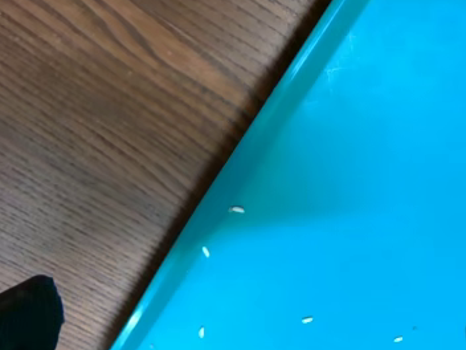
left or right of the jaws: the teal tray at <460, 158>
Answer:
right
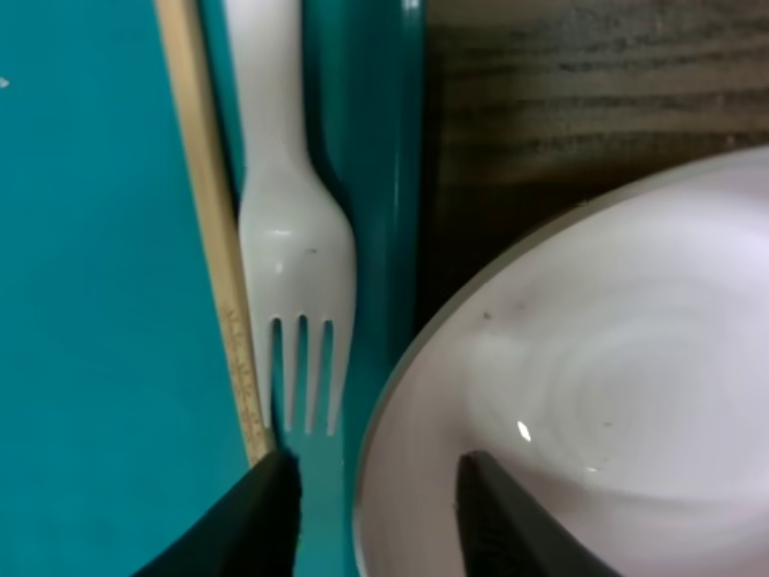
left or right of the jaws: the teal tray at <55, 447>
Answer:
left
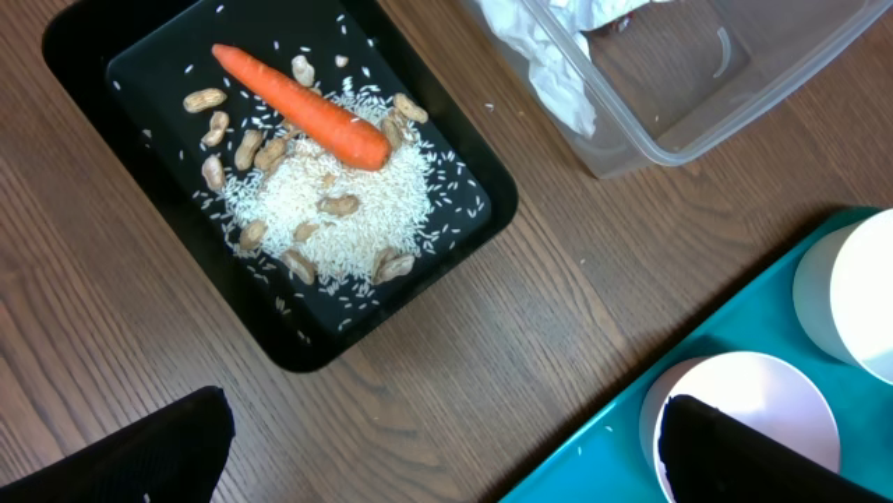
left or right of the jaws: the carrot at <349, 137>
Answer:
left
